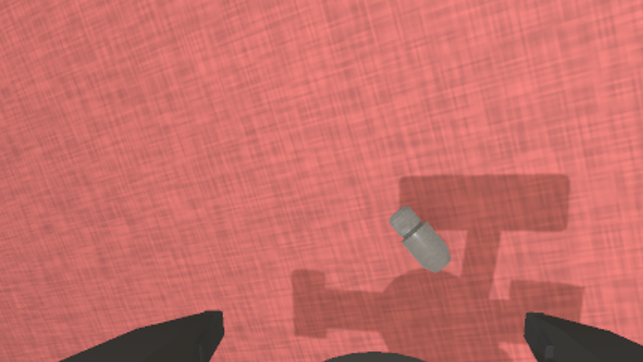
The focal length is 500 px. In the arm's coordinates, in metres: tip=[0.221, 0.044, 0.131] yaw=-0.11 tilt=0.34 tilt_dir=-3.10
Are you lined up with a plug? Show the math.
Plug: pixel (420, 240)
Going straight down, the gripper lands at: (439, 225)
Gap right in the picture ≈ -0.006 m
Gap up in the picture ≈ -0.003 m
Picture right, in the arm's axes = (cos(yaw), sin(yaw)) = (cos(-0.11), sin(-0.11)) = (0.994, -0.110)
Picture up, in the arm's axes = (-sin(yaw), cos(yaw)) = (0.110, 0.994)
Move = gap right × picture right + gap up × picture up = -0.006 × (0.994, -0.110) + (-0.003) × (0.110, 0.994) = (-0.006, -0.002) m
New position = tip + move = (0.221, 0.044) + (-0.006, -0.002) = (0.215, 0.042) m
Length of the move = √((-0.006)² + (-0.002)²) = 0.006 m
Lined up (within 0.02 m)? 0.006 < 0.02, so yes
